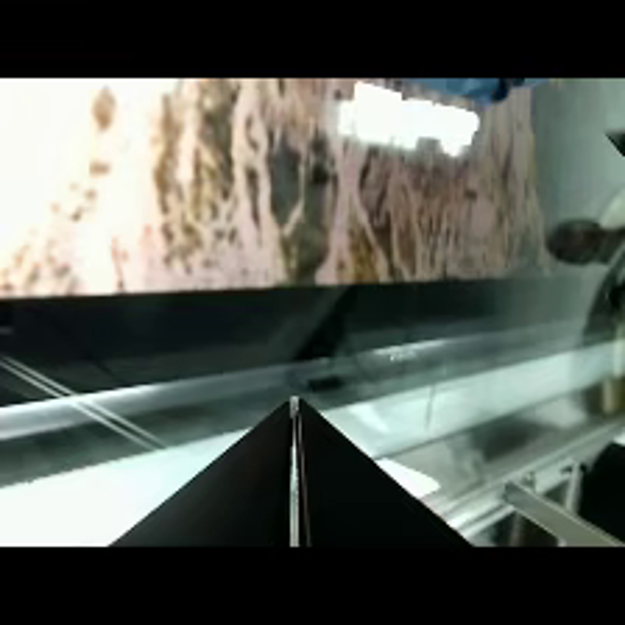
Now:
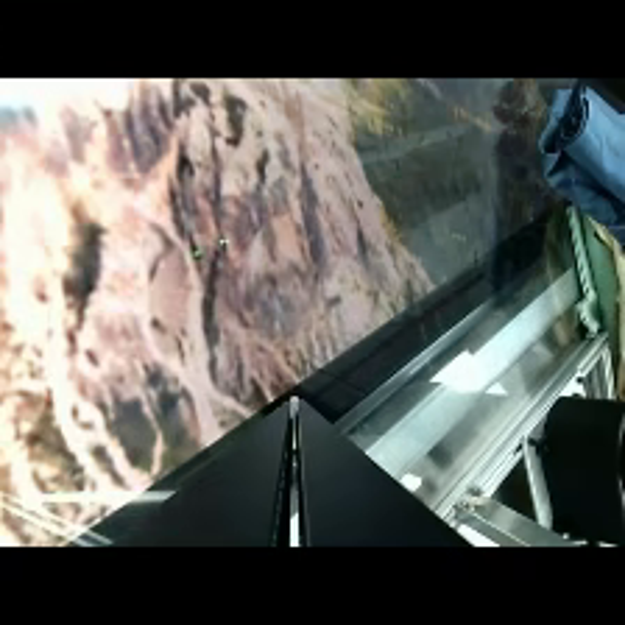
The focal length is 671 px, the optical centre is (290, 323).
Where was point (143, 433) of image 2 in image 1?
[290, 186]
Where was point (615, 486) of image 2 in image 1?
out of view
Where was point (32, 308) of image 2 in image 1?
out of view
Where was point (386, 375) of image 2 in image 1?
[483, 304]
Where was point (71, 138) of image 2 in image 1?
out of view
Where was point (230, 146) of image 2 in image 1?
out of view
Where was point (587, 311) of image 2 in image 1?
out of view
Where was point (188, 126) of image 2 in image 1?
out of view
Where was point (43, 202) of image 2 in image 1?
out of view
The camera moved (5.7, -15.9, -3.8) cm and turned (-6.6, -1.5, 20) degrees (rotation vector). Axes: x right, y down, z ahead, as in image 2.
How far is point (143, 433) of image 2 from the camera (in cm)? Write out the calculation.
Match in image 1: (290, 186)
Lens distortion: small
With the camera's turn undone = (290, 186) rotated by (6.6, 1.5, -20) degrees = (246, 110)
Disparity in y = 110 - 433 = -323 px
Pixels from centre = 110 - 323 = -213 px
Depth = (focal length · move down - pixels from centre · move ahead) / disparity = (671 · (-15.9) - (-213) · (-3.8)) / (-323) = (-10668.9 - 809.4) / (-323) = -11478.3 / (-323) = 35.5 cm
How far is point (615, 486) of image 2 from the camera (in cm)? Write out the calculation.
Match in image 1: out of view, so can't triangulate
Estimated depth ≈ 61.2 cm
